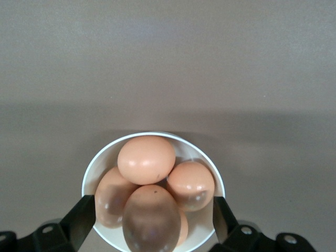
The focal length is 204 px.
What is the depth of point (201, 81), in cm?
18.8
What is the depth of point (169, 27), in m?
0.18
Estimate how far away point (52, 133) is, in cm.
20.5
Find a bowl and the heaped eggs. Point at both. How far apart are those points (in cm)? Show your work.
Bowl: pixel (99, 162), depth ≈ 17.3 cm
Heaped eggs: pixel (152, 197), depth ≈ 15.1 cm
Offset in the image plane ≈ 5.1 cm
Depth offset = 17.3 − 15.1 = 2.2 cm
Total distance = √(offset in the image plane² + depth offset²) = √(5.1² + 2.2²) = 5.6 cm
